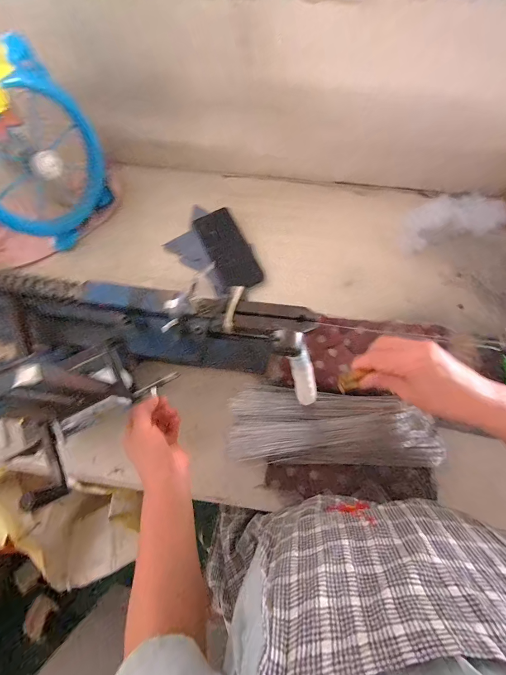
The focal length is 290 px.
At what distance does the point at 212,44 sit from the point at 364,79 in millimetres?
237

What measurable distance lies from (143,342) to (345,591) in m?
0.397

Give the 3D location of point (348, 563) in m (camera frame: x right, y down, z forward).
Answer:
(0.075, 0.177, 0.229)

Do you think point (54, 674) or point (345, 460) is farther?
point (54, 674)

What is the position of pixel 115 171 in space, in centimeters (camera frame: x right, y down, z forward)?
(-27.6, -33.2, 58.6)

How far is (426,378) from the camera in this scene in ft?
0.946

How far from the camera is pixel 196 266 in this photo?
55.3 cm

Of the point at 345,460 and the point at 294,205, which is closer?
the point at 345,460

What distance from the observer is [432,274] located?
1.754ft

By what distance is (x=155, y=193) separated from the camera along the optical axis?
597 mm

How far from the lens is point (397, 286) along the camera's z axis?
533 millimetres

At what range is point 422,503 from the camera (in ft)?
0.966

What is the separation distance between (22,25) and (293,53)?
41.6 cm

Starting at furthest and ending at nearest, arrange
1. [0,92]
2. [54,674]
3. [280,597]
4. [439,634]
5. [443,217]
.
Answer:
[54,674], [443,217], [0,92], [280,597], [439,634]

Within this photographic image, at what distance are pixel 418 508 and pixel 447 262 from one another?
1.431ft

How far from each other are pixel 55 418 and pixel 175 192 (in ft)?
1.549

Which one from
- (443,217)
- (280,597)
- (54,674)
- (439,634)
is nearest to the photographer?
(439,634)

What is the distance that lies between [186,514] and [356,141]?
0.662 meters

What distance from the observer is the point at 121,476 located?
0.458m

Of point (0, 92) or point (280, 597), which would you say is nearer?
point (280, 597)

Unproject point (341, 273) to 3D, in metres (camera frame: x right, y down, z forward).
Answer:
(0.165, -0.120, 0.548)

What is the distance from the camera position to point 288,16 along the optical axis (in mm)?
390

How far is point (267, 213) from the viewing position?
582 millimetres
